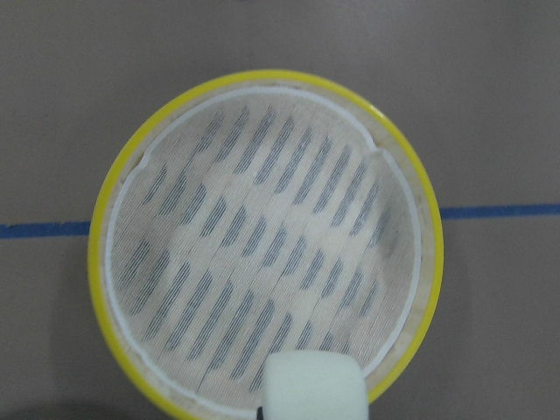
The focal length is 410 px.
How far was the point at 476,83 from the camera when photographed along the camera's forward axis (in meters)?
0.349

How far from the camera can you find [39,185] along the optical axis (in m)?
0.280

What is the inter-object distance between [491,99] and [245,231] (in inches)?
9.63

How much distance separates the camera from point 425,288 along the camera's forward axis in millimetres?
276

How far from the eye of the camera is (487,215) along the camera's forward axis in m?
0.339

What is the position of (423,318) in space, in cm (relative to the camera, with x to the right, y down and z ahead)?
(9.6, 7.1, 27.1)

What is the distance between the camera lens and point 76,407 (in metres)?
0.274

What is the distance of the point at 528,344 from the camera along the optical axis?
335 millimetres

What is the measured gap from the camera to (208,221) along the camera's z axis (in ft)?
0.896

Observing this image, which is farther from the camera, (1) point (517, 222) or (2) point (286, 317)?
(1) point (517, 222)

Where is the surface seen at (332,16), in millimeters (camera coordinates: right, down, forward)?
(43, -160, 332)

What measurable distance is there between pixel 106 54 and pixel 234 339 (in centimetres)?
22.3

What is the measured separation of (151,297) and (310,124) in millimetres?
159

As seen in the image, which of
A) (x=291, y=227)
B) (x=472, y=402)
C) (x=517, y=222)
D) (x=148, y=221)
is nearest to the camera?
(x=148, y=221)

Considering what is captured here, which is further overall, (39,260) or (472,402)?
(472,402)

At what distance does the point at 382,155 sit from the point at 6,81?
269 mm

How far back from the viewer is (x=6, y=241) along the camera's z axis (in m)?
0.275

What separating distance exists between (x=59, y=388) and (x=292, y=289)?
171 millimetres

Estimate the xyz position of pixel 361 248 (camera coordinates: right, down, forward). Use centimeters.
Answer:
(5.9, 2.6, 29.1)

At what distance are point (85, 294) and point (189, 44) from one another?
0.197 m

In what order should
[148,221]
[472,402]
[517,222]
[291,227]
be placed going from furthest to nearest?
1. [517,222]
2. [472,402]
3. [291,227]
4. [148,221]

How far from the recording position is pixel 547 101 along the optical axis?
0.359m

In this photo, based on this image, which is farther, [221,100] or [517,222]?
[517,222]
